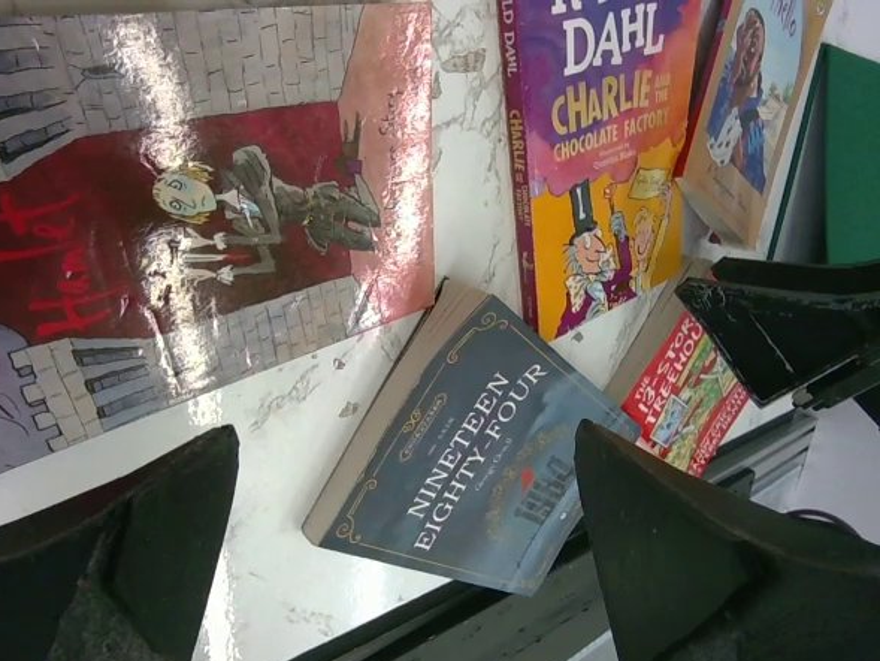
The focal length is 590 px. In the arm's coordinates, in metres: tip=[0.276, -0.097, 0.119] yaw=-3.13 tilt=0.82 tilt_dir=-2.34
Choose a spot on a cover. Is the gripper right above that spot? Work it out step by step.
Cover: at (178, 201)
Spot straight below the gripper: (243, 337)
Offset right in the image: about -0.020 m
Offset up in the image: about 0.053 m
Image right, in the arm's axes = (cos(yaw), sin(yaw)) = (cos(-3.13), sin(-3.13)) = (-1.000, -0.012)
Image up, in the arm's axes = (-sin(yaw), cos(yaw)) = (0.012, -1.000)
Move = offset right * image right + offset up * image up = -0.020 * (-1.000, -0.012) + 0.053 * (0.012, -1.000) = (0.021, -0.053) m
Target = tip + move = (0.276, -0.097) + (0.021, -0.053) = (0.297, -0.150) m
Distance to move = sqrt(0.021^2 + (-0.053)^2) = 0.057 m
Lined up (within 0.02 m)? 0.057 >= 0.02, so no
